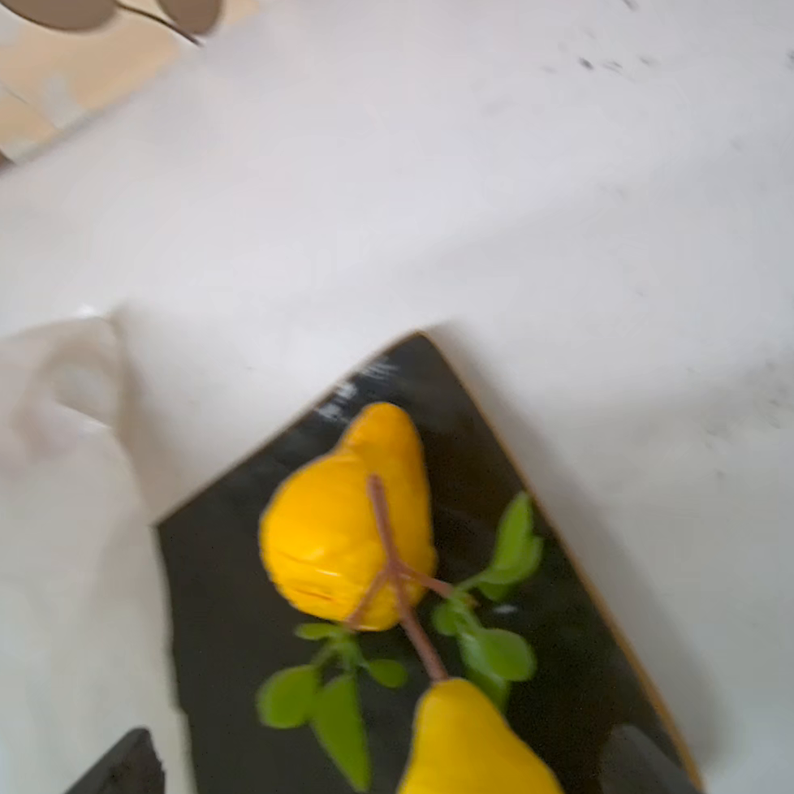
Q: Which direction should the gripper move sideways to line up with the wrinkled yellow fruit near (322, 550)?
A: Left
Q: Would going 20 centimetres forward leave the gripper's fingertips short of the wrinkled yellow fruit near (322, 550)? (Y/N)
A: N
